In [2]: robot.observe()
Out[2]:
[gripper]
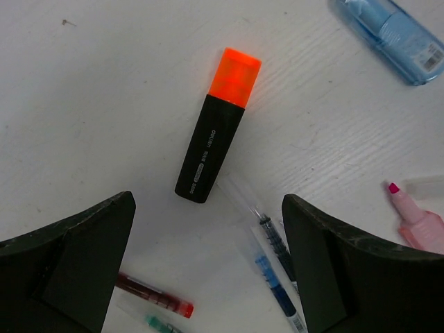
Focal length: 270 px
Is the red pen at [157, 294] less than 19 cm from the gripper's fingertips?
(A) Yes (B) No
A

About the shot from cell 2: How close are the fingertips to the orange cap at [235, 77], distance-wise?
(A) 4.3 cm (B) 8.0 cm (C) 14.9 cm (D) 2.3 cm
B

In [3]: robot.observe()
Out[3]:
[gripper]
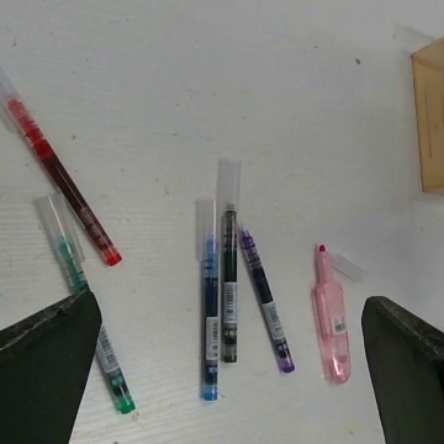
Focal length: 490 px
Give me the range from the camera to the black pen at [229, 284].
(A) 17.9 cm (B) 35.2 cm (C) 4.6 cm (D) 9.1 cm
B

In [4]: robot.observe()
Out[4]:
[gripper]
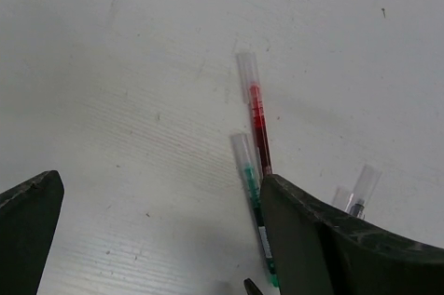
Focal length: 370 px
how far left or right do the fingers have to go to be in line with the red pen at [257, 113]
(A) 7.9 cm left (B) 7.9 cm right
B

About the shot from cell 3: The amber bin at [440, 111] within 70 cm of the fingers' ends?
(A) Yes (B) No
A

